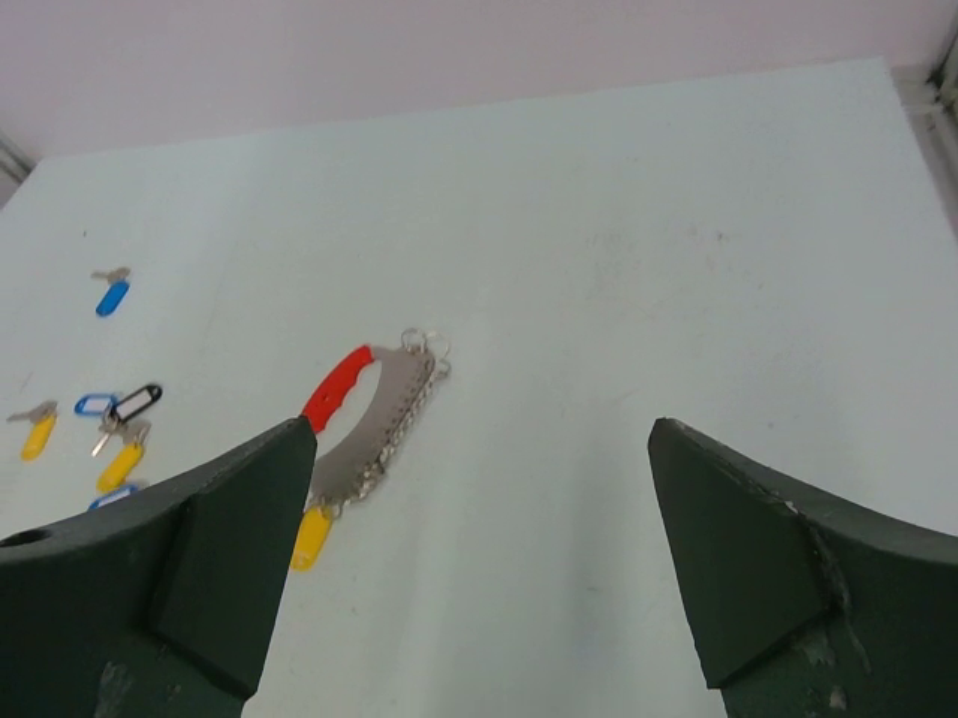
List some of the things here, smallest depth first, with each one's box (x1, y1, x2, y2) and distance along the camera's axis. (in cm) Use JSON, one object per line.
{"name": "key with yellow tag", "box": [96, 420, 151, 494], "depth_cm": 52.2}
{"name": "black key tag", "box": [105, 383, 163, 423], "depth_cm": 53.6}
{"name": "key with blue tag", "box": [73, 393, 120, 417], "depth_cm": 55.5}
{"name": "key with yellow tag", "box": [7, 401, 57, 461], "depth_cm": 56.0}
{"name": "key with blue tag", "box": [91, 266, 130, 317], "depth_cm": 65.5}

